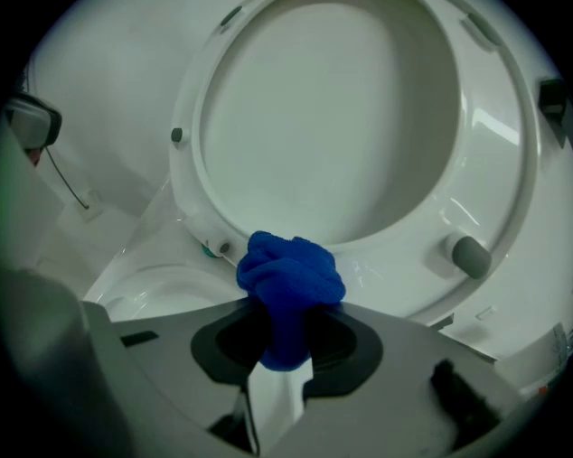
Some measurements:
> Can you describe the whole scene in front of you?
I see a raised white toilet seat and its lid, with grey bumpers on the seat, and part of the white toilet bowl below. My gripper is at the bottom with a bunched blue cloth between its fingers. The surroundings are mostly pale, with a thin dark cord on the left and dark corners around the view.
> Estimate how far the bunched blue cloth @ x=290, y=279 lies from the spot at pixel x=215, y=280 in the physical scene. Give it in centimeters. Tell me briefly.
Looks like 10.4cm.
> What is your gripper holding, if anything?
A bunched blue cloth.
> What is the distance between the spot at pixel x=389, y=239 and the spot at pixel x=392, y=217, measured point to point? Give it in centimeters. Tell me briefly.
Best guess: 1.7cm.
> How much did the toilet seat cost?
I can't tell its price from the photo.
